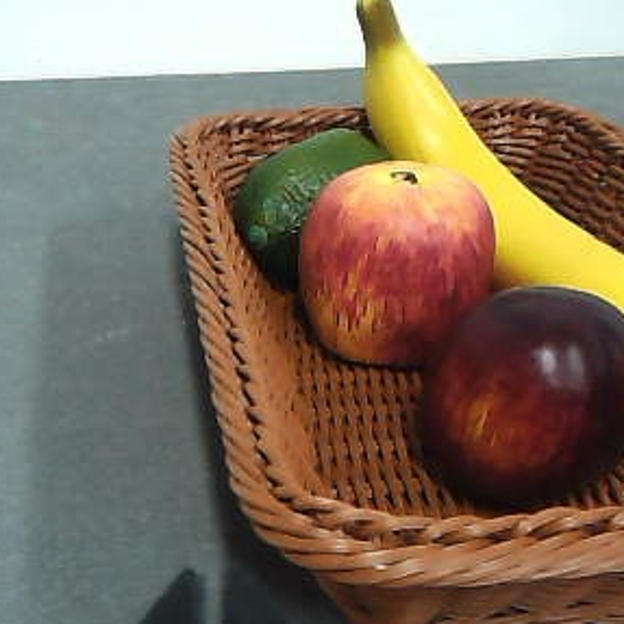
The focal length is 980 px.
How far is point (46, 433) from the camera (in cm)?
35.0
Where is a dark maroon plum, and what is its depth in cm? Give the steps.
Location: (535, 394)
Endpoints: (472, 497), (596, 298)
Size in the image = sqrt((596 - 472)^2 + (497 - 298)^2) = 234 px
Actual size ≈ 6.8 cm
Distance from the camera = focal length * actual size / size in the image = 980 * 6.8 / 234 = 28.5 cm
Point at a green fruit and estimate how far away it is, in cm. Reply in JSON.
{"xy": [290, 192], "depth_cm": 39.2}
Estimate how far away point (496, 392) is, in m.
0.277
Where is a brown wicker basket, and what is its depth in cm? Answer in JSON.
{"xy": [525, 542], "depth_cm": 21.5}
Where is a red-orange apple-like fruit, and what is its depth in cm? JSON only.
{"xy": [394, 261], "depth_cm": 32.9}
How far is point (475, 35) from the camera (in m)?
0.730
